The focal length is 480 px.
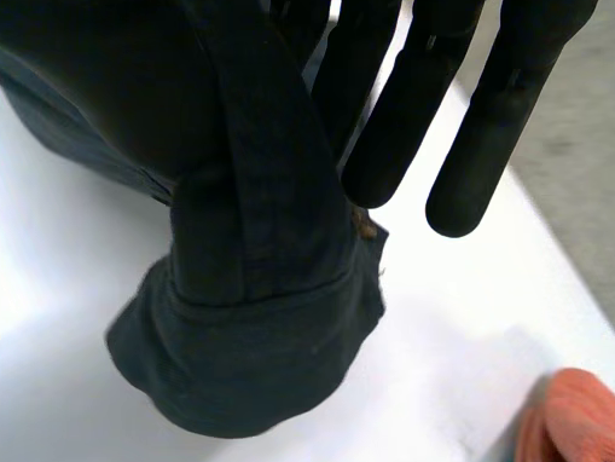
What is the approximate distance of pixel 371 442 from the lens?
321 millimetres

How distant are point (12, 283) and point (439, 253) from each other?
358 millimetres

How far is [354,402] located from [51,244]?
0.709 feet

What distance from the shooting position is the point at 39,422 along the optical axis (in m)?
0.225

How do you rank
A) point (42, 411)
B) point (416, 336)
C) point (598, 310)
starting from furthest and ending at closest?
point (598, 310) → point (416, 336) → point (42, 411)

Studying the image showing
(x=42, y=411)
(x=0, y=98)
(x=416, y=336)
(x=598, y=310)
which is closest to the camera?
(x=42, y=411)

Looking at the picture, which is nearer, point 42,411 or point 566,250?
point 42,411

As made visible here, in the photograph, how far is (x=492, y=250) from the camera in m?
0.526

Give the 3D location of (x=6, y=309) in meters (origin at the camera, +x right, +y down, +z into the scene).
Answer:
(-0.151, 0.039, 0.238)

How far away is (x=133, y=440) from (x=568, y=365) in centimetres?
44.2

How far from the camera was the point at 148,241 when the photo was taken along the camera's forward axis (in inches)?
11.60

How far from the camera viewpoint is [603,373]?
530 mm

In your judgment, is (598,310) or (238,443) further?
(598,310)

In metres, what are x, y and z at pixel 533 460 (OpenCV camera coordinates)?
(0.170, 0.172, 0.359)

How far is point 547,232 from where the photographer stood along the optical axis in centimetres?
62.6

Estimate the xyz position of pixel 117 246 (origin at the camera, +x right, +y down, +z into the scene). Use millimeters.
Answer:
(-112, 9, 282)

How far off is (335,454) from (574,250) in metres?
0.508

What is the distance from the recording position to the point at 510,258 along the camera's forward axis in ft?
1.777

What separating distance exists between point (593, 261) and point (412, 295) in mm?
371

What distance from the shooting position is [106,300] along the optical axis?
265 millimetres

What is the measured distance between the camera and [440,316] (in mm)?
422

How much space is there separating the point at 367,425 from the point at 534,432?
0.504ft
